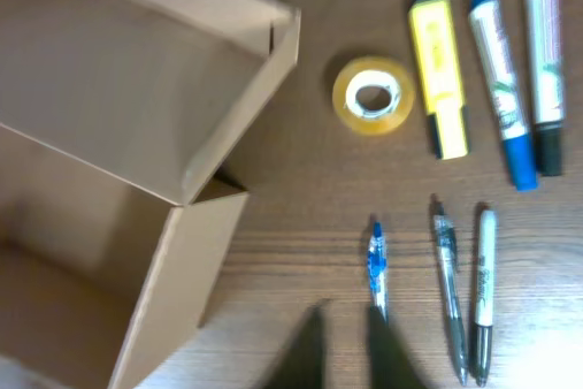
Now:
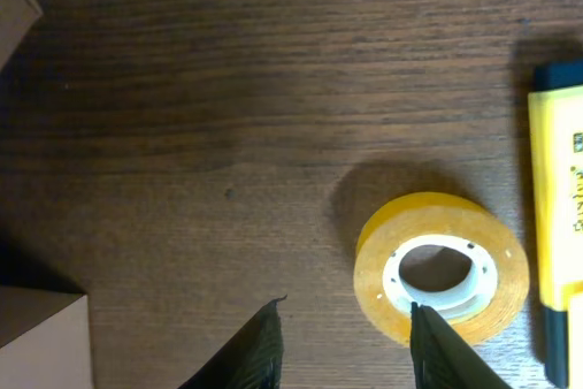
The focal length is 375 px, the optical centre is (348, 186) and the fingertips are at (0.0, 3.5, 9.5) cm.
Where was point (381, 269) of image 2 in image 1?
[344, 91]
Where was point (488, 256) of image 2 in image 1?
[394, 81]
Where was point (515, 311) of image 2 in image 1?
[410, 109]
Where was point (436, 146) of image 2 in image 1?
[372, 41]
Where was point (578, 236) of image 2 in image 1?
[437, 72]
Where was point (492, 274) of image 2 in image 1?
[398, 93]
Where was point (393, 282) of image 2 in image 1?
[352, 101]
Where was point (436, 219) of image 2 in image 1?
[369, 63]
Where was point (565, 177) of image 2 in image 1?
[426, 43]
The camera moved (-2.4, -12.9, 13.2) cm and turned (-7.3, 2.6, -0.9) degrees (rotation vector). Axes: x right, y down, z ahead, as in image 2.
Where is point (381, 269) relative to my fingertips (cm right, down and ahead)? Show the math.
Match in image 1: (344, 91)
Lens distortion: small
Corrected for the turn = (344, 91) rotated by (7.3, -2.6, 0.9) degrees = (328, 38)
Disparity in y = 38 - 269 = -231 px
Pixels from centre = 38 - 186 = -148 px
Depth = (focal length · move down - pixels from centre · move ahead) / disparity = (375 · (-12.9) - (-148) · 13.2) / (-231) = (-4837.5 - (-1953.6)) / (-231) = -2883.9 / (-231) = 12.5 cm
Right of the camera = (x - centre x) · depth / focal length = (381 - 348) · 12.5 / 375 = 1.1 cm
Down from the camera = (y - centre y) · depth / focal length = (269 - 186) · 12.5 / 375 = 2.8 cm
From the fingertips = (right, down, depth) - fingertips = (1.1, 2.8, 12.5) - (0.0, 3.5, 9.5) = (1.1, -0.7, 3.0) cm
Between the fingers? no
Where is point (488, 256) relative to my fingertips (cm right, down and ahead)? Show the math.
Match in image 1: (394, 81)
Lens distortion: small
Corrected for the turn = (394, 81) rotated by (7.3, -2.6, 0.9) degrees = (381, 29)
Disparity in y = 29 - 256 = -227 px
Pixels from centre = 29 - 186 = -157 px
Depth = (focal length · move down - pixels from centre · move ahead) / disparity = (375 · (-12.9) - (-157) · 13.2) / (-227) = (-4837.5 - (-2072.4)) / (-227) = -2765.1 / (-227) = 12.2 cm
Right of the camera = (x - centre x) · depth / focal length = (488 - 348) · 12.2 / 375 = 4.6 cm
Down from the camera = (y - centre y) · depth / focal length = (256 - 186) · 12.2 / 375 = 2.3 cm
From the fingertips = (right, down, depth) - fingertips = (4.6, 2.3, 12.2) - (0.0, 3.5, 9.5) = (4.6, -1.2, 2.7) cm
Between the fingers? no
